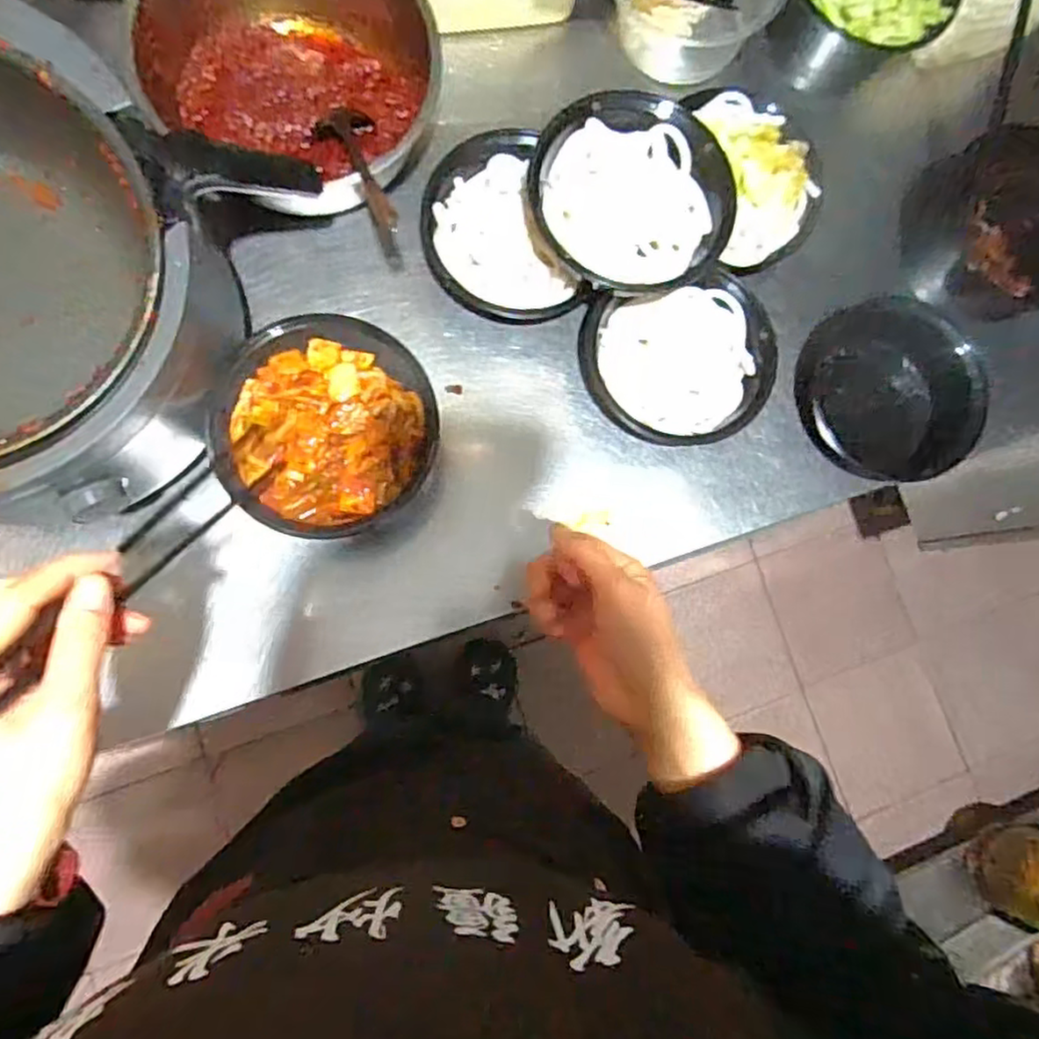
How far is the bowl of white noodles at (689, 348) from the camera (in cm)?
62.1
